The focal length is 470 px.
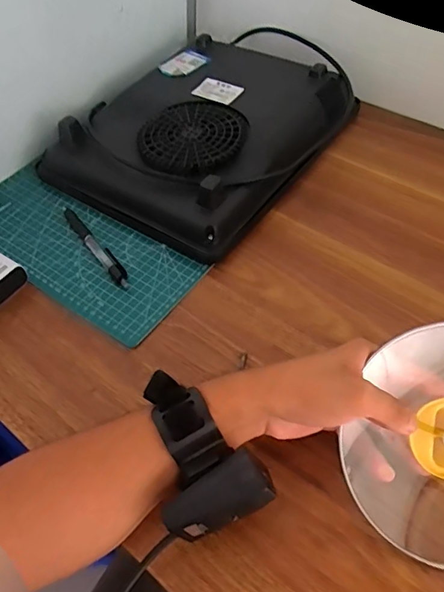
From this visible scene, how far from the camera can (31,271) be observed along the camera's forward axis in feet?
1.563

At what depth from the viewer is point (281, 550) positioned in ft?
1.054

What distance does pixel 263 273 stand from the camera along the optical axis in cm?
47.1

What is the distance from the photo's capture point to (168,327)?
43.4 centimetres

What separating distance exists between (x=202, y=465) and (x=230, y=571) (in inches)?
3.00

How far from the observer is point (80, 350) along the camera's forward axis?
1.400 feet

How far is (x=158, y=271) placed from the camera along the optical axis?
47.6cm

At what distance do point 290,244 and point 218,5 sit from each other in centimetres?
50.4

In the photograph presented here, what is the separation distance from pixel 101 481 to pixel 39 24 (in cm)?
46.2

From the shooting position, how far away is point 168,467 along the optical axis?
1.022ft

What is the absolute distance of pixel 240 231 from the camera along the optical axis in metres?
0.495

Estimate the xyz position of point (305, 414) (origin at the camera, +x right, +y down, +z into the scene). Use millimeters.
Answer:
(54, 78, 306)

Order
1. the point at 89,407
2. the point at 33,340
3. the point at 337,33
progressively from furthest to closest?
the point at 337,33 > the point at 33,340 > the point at 89,407

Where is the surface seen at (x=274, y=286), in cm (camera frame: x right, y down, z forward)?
(5.2, -0.9, 46.1)

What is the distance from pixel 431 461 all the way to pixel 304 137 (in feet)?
1.233

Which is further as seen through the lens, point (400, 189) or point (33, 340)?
point (400, 189)

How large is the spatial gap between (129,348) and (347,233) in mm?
261

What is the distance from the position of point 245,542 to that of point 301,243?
0.292m

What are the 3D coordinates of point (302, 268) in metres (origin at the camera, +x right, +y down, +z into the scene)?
(0.082, -0.028, 0.476)

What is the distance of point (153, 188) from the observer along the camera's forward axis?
50.3cm

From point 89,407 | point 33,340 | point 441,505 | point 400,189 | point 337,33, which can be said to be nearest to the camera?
point 441,505

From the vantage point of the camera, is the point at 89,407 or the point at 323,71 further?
the point at 323,71

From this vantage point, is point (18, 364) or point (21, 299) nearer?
point (18, 364)
